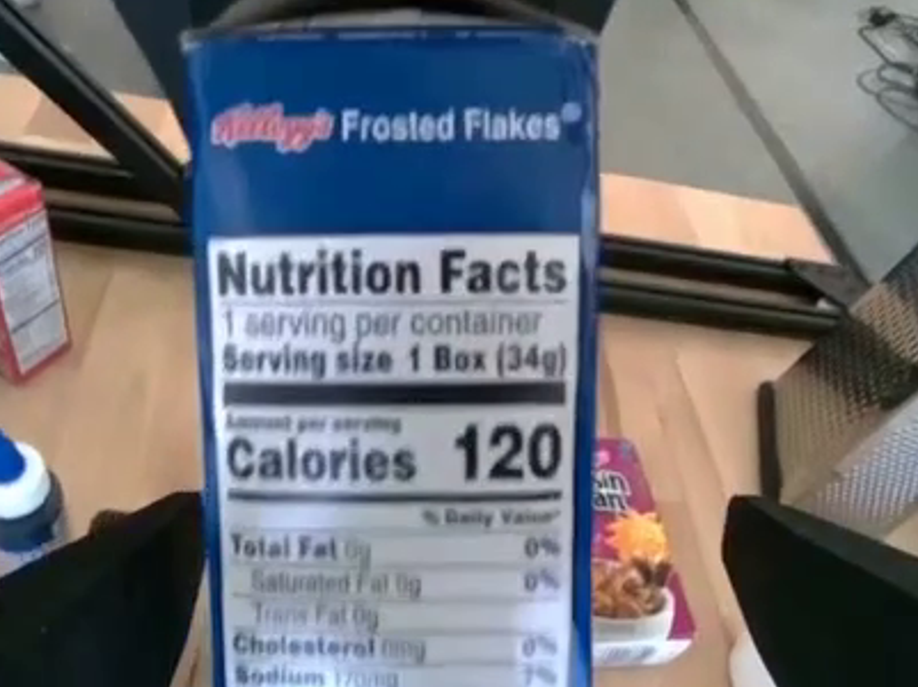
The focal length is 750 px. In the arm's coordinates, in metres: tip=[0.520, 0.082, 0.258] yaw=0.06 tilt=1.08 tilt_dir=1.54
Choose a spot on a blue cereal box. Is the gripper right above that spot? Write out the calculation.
Blue cereal box: at (394, 129)
Spot straight below the gripper: (477, 527)
Error right in the image ≈ -0.022 m
Error up in the image ≈ 0.005 m
Image right, in the arm's axes = (cos(yaw), sin(yaw)) = (cos(0.06), sin(0.06)) = (0.998, 0.060)
Image up, in the arm's axes = (-sin(yaw), cos(yaw)) = (-0.060, 0.998)
Move = error right × image right + error up × image up = -0.022 × (0.998, 0.060) + 0.005 × (-0.060, 0.998) = (-0.022, 0.004) m
Goal = tip + move = (0.520, 0.082) + (-0.022, 0.004) = (0.498, 0.086) m
Distance to move = √((-0.022)² + 0.004²) = 0.022 m
Lined up (within 0.02 m)? 0.022 ≥ 0.02, so no
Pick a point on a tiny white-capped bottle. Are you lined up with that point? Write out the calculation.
Tiny white-capped bottle: at (19, 507)
Spot straight below the gripper: (477, 527)
Error right in the image ≈ -0.133 m
Error up in the image ≈ 0.101 m
Image right, in the arm's axes = (cos(yaw), sin(yaw)) = (cos(0.06), sin(0.06)) = (0.998, 0.060)
Image up, in the arm's axes = (-sin(yaw), cos(yaw)) = (-0.060, 0.998)
Move = error right × image right + error up × image up = -0.133 × (0.998, 0.060) + 0.101 × (-0.060, 0.998) = (-0.139, 0.093) m
Goal = tip + move = (0.520, 0.082) + (-0.139, 0.093) = (0.381, 0.175) m
Distance to move = √((-0.139)² + 0.093²) = 0.167 m
Lined up (within 0.02 m)? 0.167 ≥ 0.02, so no
